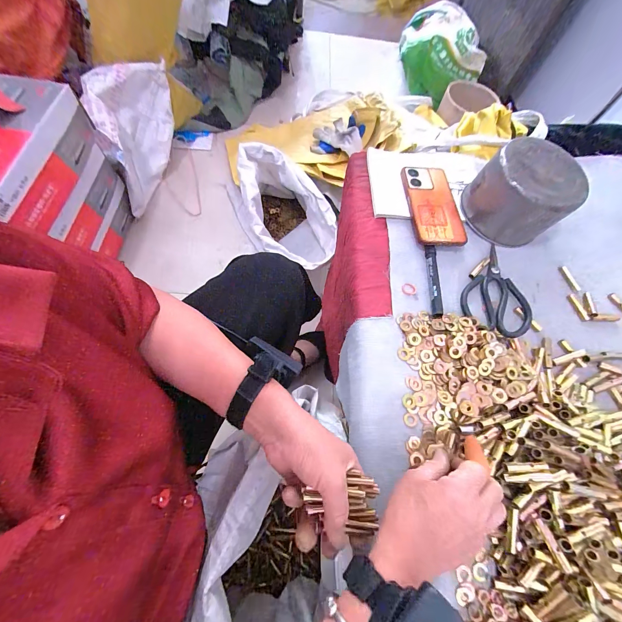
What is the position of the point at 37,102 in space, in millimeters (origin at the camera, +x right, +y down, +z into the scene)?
(-524, -401, 547)

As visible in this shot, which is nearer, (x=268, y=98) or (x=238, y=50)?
(x=238, y=50)

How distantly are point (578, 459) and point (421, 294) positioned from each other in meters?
0.249

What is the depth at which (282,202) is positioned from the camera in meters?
0.922

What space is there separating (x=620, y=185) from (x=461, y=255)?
1.172 ft

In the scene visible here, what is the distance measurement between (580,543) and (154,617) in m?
0.393

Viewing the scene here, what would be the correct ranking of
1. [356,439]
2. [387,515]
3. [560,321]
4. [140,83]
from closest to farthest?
[387,515] < [356,439] < [560,321] < [140,83]

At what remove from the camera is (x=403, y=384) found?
370mm

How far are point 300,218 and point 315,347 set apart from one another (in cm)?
40.9

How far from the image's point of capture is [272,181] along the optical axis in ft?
2.517

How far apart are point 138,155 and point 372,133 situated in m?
0.685

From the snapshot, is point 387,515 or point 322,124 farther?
point 322,124

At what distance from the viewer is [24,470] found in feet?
0.574

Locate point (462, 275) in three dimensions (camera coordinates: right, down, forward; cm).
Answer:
(22.7, -5.4, 43.5)

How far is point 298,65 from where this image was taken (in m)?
1.023

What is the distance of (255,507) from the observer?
342 millimetres

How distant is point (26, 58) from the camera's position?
2.103 feet

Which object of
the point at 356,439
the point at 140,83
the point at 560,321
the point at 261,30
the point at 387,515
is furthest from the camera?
the point at 261,30

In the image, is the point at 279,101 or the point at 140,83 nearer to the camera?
the point at 140,83

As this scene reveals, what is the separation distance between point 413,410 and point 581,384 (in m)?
0.231

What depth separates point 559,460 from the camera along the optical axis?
1.043 ft

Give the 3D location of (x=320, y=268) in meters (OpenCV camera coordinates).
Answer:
(0.022, -0.101, 0.687)

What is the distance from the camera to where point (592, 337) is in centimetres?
41.2
